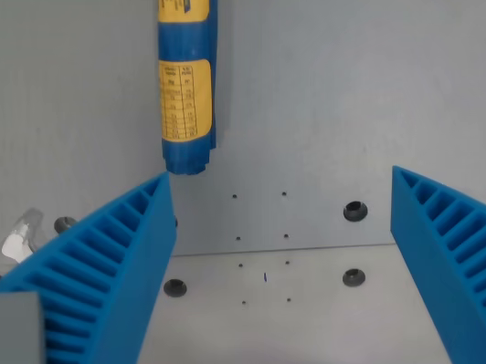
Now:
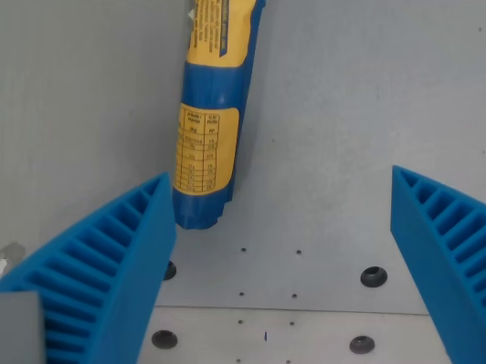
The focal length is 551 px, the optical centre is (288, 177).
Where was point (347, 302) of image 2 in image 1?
[334, 237]
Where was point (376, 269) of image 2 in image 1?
[358, 205]
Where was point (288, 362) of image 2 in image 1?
[288, 300]
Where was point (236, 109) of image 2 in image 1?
[206, 61]
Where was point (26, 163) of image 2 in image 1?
[34, 133]
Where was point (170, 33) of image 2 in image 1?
[143, 1]
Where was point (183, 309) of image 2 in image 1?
[187, 258]
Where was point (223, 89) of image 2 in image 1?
[192, 42]
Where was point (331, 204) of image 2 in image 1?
[306, 146]
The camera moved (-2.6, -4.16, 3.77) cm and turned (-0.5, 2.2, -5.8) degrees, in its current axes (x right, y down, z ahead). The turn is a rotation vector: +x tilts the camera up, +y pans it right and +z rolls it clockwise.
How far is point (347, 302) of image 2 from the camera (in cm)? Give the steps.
Match in image 1: (334, 237)
Lens distortion: small
With the camera's turn undone = (334, 237) rotated by (0.5, -2.2, 5.8) degrees = (307, 235)
Shift in y = 235 - 302 = -67 px
Pixels from centre = 235 - 177 = 58 px
Depth = (focal length * move down - pixels from centre * move ahead) / shift = (551 * (-4.16) - 58 * 3.77) / (-67) = (-2292.16 - 218.66) / (-67) = -2510.82 / (-67) = 37.5 cm
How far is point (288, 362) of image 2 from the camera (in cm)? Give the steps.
Match in image 1: (288, 300)
Lens distortion: small
With the camera's turn undone = (288, 300) rotated by (0.5, -2.2, 5.8) degrees = (255, 293)
Shift in y = 293 - 362 = -69 px
Pixels from centre = 293 - 177 = 116 px
Depth = (focal length * move down - pixels from centre * move ahead) / shift = (551 * (-4.16) - 116 * 3.77) / (-69) = (-2292.16 - 437.32) / (-69) = -2729.48 / (-69) = 39.6 cm
